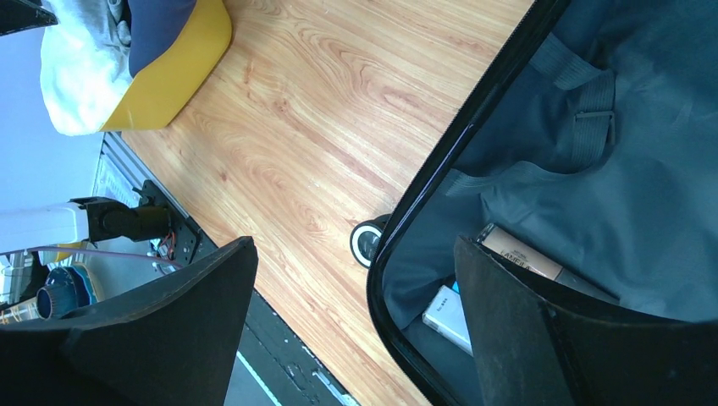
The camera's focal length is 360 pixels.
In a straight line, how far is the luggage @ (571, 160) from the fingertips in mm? 247
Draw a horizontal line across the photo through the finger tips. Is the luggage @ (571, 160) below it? no
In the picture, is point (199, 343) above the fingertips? no
